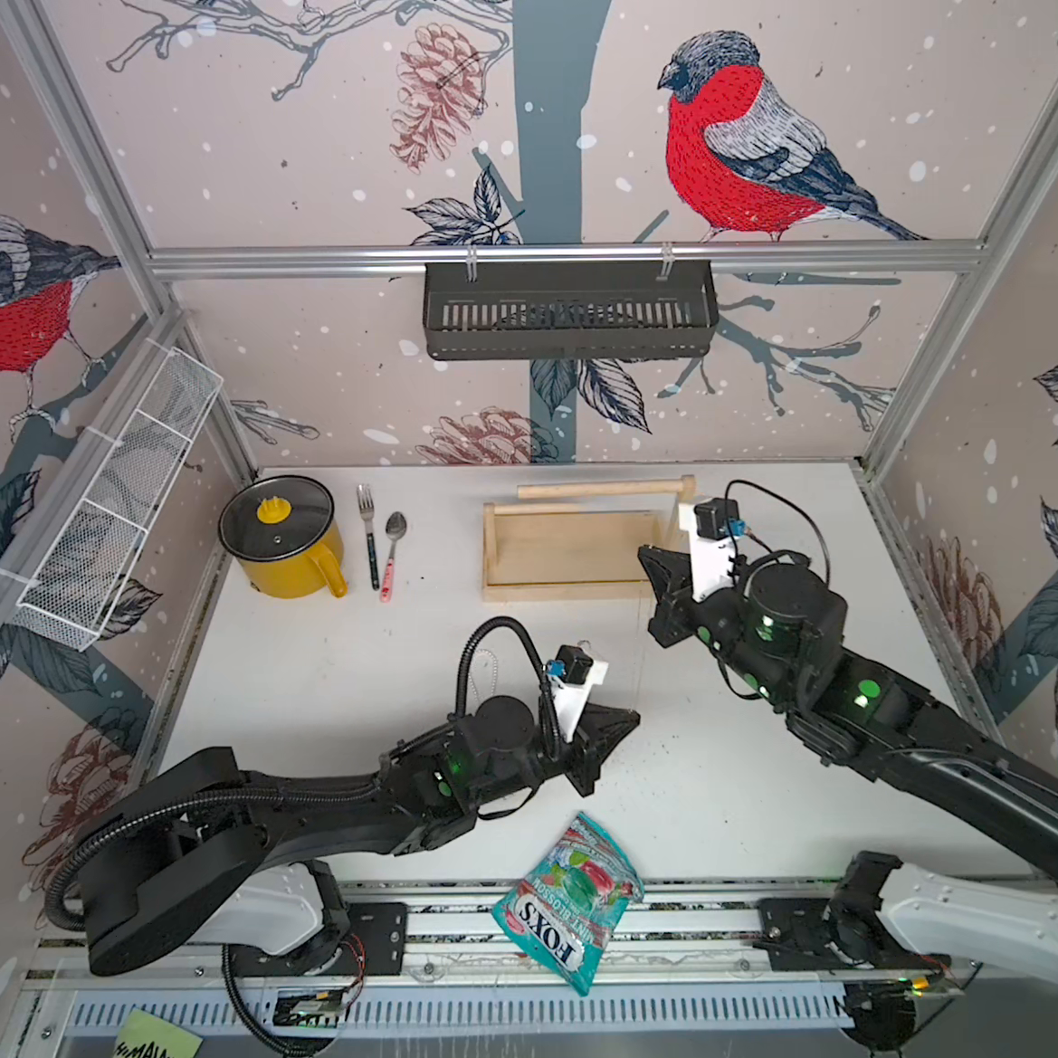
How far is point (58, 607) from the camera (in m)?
0.72
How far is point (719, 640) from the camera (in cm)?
58.8
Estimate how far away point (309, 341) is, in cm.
107.5
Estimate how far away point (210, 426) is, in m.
1.16
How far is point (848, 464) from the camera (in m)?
1.24
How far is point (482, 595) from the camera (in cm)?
104.1
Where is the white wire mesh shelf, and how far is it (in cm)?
(70, 600), 73.3 cm
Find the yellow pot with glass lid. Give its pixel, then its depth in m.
(287, 535), 0.976 m
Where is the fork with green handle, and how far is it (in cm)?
(364, 492), 117.8 cm
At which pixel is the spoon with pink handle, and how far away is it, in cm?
(396, 524), 113.0 cm
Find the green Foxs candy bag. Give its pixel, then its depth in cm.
(588, 865), 76.1 cm
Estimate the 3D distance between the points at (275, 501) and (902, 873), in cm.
89.9
